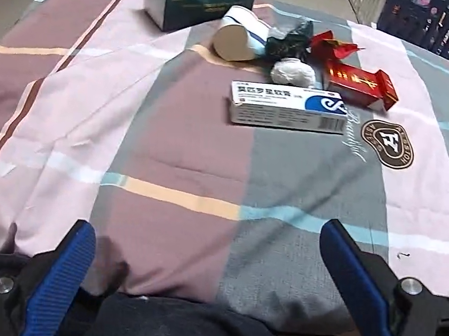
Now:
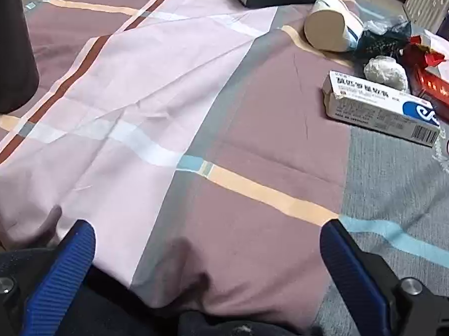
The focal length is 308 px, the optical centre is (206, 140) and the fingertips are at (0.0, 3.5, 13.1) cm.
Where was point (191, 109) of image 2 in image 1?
[110, 134]
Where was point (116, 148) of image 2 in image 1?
[51, 174]
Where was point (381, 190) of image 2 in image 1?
[285, 179]
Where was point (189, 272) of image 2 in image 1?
[113, 263]
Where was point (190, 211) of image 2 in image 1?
[110, 215]
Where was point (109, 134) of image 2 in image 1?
[46, 163]
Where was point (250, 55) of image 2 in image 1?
[160, 78]
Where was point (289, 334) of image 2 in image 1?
[201, 308]
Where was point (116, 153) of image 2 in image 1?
[51, 178]
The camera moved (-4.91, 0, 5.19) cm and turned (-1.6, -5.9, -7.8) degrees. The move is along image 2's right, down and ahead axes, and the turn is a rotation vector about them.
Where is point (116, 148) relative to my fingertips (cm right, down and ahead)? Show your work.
Same point in image 1: (51, 174)
Lens distortion: too large to triangulate
Depth ≈ 20.0 cm
Right of the camera ≈ -6.0 cm
Down from the camera ≈ 0.5 cm
From the fingertips = (right, down, depth) - fingertips = (-6.0, 0.5, 20.0) - (0.0, 3.5, 13.1) = (-6.0, -3.0, 6.9) cm
Between the fingers? no
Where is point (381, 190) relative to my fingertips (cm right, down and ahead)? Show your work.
Same point in image 1: (285, 179)
Lens distortion: too large to triangulate
Depth ≈ 22.4 cm
Right of the camera ≈ 14.6 cm
Down from the camera ≈ 4.1 cm
From the fingertips = (right, down, depth) - fingertips = (14.6, 4.1, 22.4) - (0.0, 3.5, 13.1) = (14.6, 0.6, 9.3) cm
Between the fingers? no
